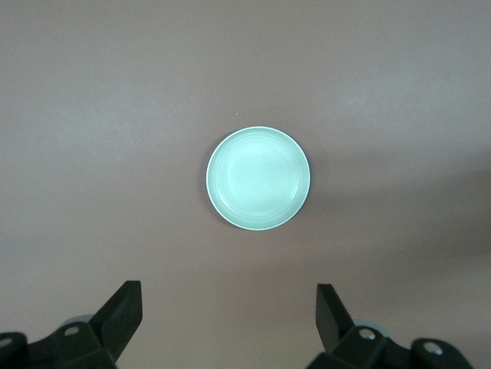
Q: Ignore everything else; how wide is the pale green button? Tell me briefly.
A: Around 0.180 meters, I'd say.
